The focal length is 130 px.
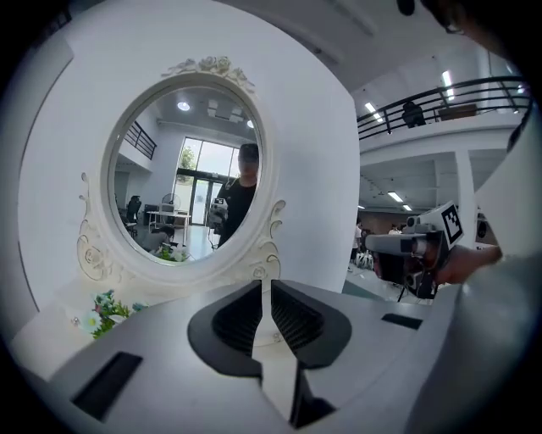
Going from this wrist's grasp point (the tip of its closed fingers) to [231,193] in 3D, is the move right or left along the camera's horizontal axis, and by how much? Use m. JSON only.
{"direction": "left", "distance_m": 0.118}

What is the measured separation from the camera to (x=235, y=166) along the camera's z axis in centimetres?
36.0

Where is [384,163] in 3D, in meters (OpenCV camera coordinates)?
(2.246, -1.048, 1.890)

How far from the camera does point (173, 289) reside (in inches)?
10.83

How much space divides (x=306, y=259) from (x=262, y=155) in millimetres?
426

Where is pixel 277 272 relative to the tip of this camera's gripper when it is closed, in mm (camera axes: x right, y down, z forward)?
(17, 131, 293)

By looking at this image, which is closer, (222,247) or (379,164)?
(222,247)

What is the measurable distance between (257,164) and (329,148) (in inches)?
15.56

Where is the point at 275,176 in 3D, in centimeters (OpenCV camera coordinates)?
(1.7, -11.8, 36.5)

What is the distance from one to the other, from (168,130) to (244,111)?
24.4 cm

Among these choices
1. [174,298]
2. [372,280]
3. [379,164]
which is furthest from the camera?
[372,280]

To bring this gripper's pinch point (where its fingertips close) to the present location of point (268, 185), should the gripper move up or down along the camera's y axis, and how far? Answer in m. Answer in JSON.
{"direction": "up", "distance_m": 0.143}

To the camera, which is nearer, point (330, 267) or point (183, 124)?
point (183, 124)

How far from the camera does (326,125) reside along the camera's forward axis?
513 millimetres

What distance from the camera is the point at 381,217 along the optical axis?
13.615 feet

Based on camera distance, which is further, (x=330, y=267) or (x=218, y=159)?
(x=330, y=267)

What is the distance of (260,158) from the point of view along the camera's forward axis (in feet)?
1.18

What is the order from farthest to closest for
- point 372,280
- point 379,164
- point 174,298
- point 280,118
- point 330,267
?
point 372,280 → point 379,164 → point 330,267 → point 280,118 → point 174,298

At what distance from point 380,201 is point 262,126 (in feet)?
18.75

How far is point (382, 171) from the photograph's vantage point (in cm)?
244.2

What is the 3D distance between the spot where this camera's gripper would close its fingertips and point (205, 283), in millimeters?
303

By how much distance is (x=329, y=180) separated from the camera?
533 mm

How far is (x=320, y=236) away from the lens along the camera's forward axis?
1.741 feet

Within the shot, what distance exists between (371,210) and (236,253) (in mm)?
6028

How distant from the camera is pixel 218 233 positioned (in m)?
0.35

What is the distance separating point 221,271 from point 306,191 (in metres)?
0.41

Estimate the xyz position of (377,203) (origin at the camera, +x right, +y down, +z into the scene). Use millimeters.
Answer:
(4305, -518, 4236)
